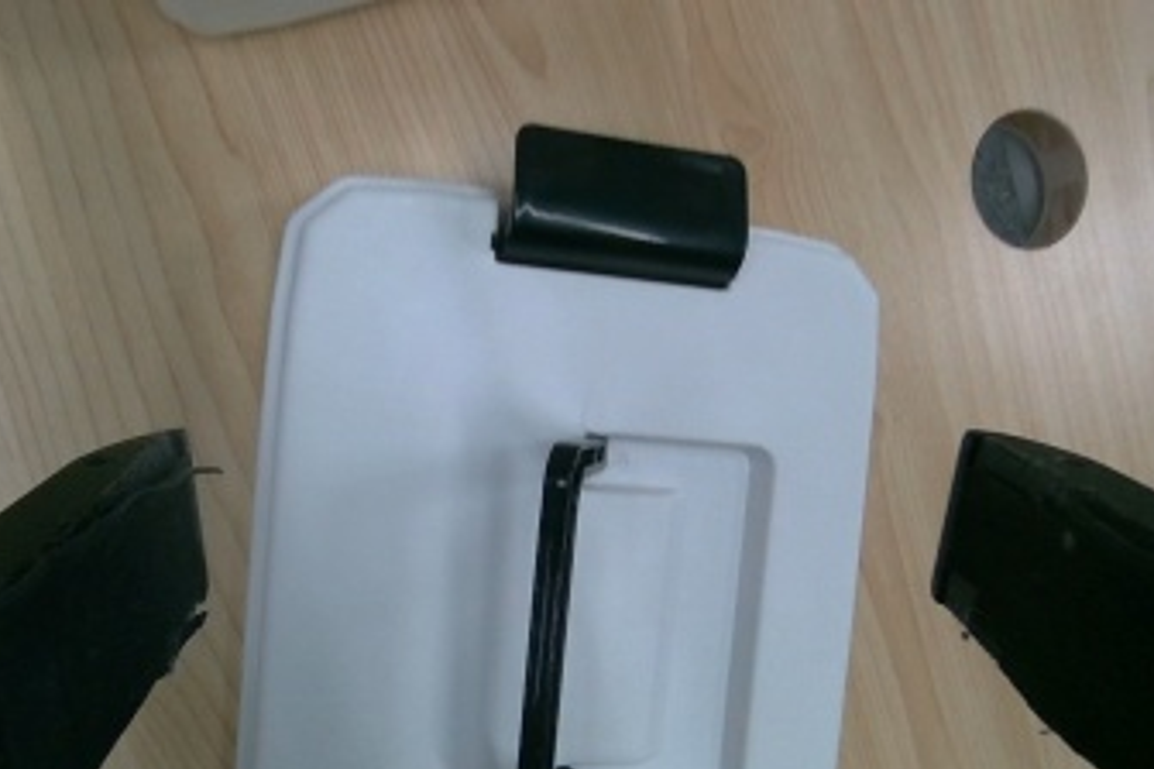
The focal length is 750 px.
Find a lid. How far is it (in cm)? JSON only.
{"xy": [413, 516], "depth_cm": 19.9}
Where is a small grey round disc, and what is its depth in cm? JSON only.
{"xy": [1028, 180], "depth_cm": 26.6}
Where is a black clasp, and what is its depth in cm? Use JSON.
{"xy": [630, 207], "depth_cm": 19.5}
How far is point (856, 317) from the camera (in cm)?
22.5
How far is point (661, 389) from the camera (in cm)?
21.1
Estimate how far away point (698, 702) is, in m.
0.223
